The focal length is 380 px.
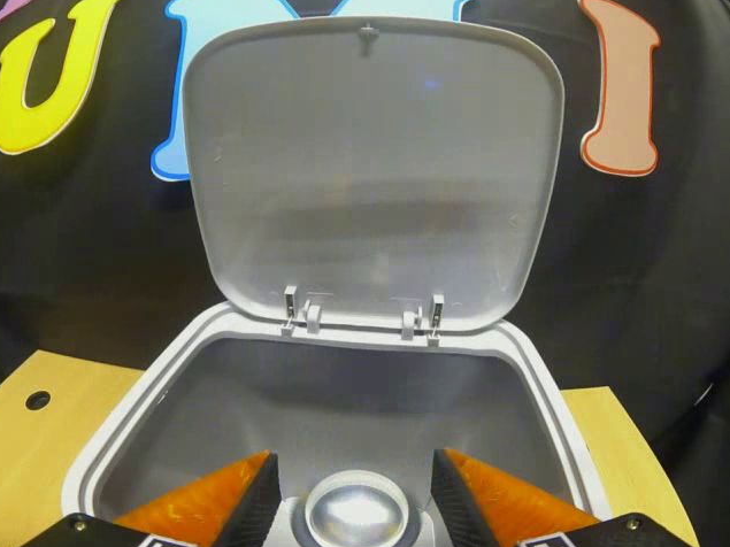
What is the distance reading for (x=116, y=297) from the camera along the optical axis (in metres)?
0.44

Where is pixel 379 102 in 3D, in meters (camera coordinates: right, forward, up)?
(0.008, 0.158, 0.092)

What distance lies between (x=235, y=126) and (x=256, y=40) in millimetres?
54

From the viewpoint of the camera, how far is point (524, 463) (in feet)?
0.48

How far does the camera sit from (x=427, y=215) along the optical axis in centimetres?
18.5

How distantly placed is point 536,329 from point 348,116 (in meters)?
0.43

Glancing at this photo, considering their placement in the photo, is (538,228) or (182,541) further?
(538,228)

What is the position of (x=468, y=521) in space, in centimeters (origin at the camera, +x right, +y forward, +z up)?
(3.1, 8.1, -8.0)

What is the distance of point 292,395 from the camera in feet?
0.82

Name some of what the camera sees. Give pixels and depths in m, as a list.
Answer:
- open grey plastic bin [329,420]: 0.263 m

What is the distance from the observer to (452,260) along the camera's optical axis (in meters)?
0.20

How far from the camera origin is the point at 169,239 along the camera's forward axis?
39.7 centimetres

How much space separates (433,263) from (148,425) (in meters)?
0.18

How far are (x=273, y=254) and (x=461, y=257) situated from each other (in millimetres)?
105

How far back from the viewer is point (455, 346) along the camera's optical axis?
208mm

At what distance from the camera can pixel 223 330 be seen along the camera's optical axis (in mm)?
215

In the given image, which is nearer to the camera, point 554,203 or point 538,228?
point 538,228
